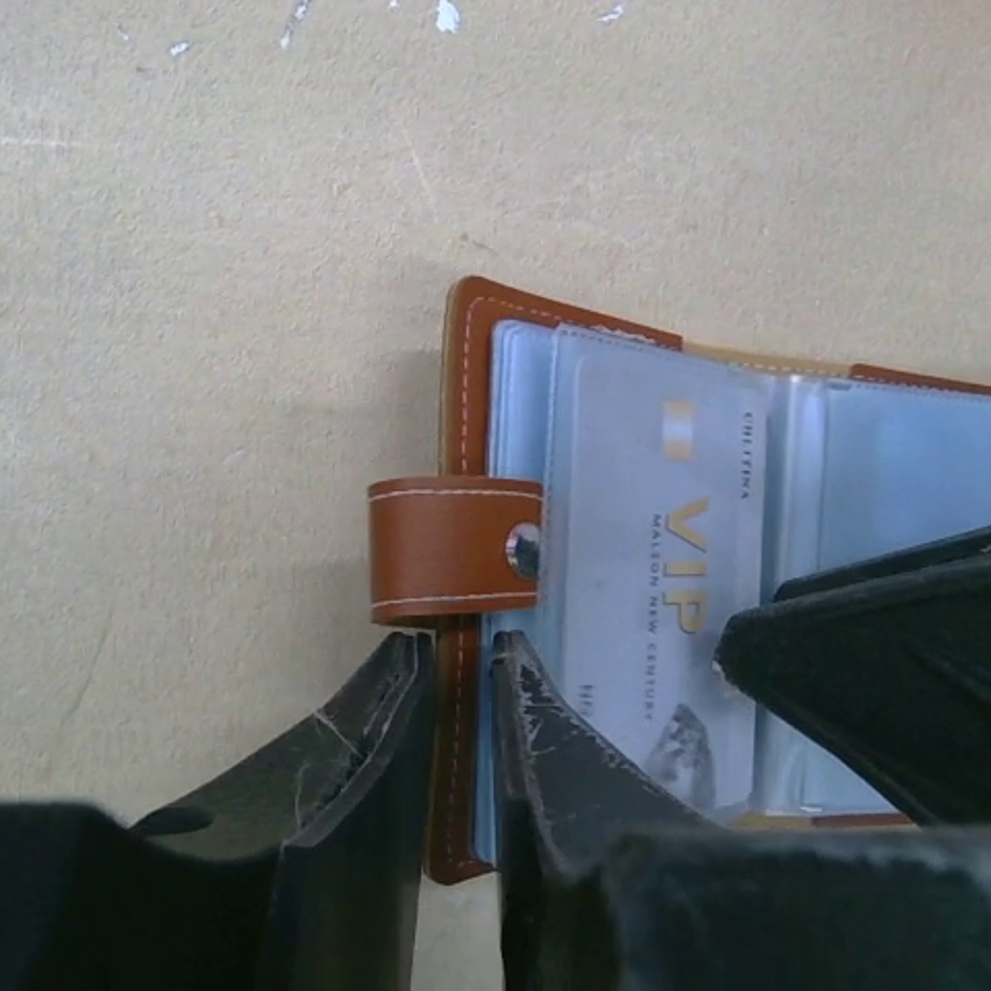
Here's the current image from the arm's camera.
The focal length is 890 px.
Am I, at my fingertips, closer than 3 cm to the pale credit card at (659, 428)? Reply YES or NO.
=> NO.
What is the current distance between the fingertips and the card holder at (446, 577)? Roughly is fine.
=> 2 cm.
